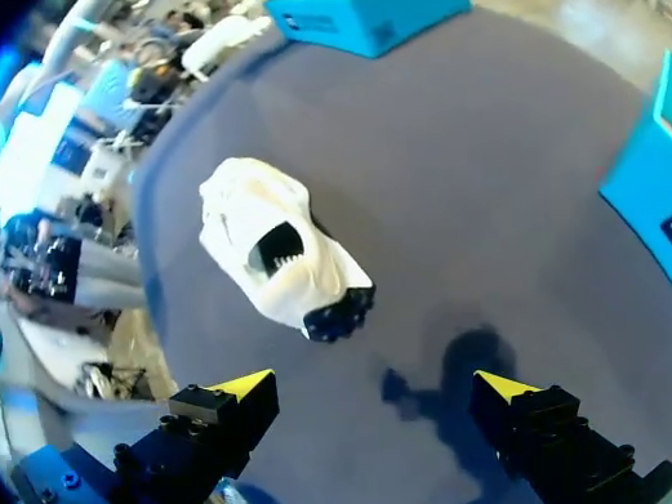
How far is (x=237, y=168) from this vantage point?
0.297 metres

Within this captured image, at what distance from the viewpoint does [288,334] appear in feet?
1.012

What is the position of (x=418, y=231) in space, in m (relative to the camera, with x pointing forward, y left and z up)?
(0.278, -0.087, 0.023)

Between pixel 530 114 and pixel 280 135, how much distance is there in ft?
1.239

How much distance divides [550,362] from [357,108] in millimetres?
408

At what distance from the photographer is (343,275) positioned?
0.261 metres

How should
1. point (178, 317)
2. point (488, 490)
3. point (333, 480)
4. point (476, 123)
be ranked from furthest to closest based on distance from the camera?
1. point (178, 317)
2. point (476, 123)
3. point (333, 480)
4. point (488, 490)

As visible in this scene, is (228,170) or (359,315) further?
(228,170)

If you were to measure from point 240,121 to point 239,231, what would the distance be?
14.26 inches

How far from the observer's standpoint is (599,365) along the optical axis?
155mm

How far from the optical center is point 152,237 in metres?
0.520

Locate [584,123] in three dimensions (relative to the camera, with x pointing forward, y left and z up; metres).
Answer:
(0.220, -0.325, 0.193)

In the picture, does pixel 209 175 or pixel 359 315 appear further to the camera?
pixel 209 175

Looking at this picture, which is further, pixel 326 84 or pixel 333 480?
pixel 326 84

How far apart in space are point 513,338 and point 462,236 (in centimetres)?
11.7

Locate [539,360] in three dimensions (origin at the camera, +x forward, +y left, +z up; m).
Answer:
(0.189, -0.192, -0.101)

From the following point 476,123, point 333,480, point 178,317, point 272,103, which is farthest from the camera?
point 272,103

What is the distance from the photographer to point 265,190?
0.278 metres

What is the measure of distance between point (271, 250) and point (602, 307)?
352 mm

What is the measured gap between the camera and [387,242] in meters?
0.289

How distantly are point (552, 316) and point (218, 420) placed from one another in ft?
0.914

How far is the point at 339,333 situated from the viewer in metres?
0.275

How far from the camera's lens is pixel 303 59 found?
1.575 ft
